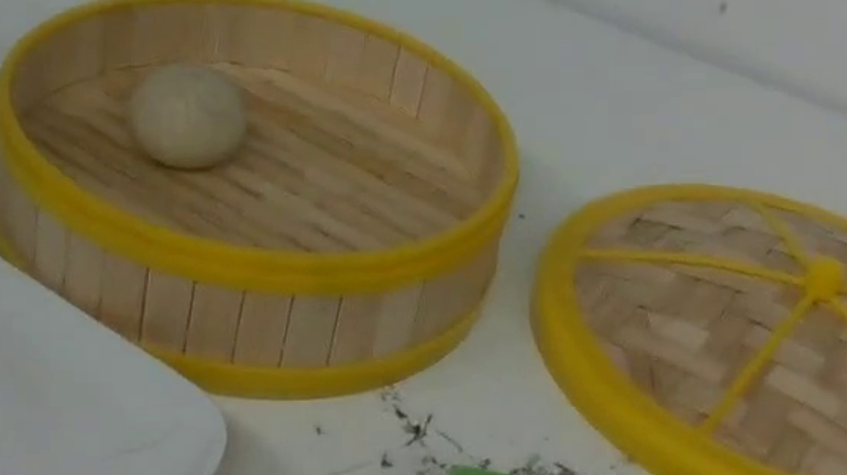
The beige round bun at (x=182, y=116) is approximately 5.1 cm in width.
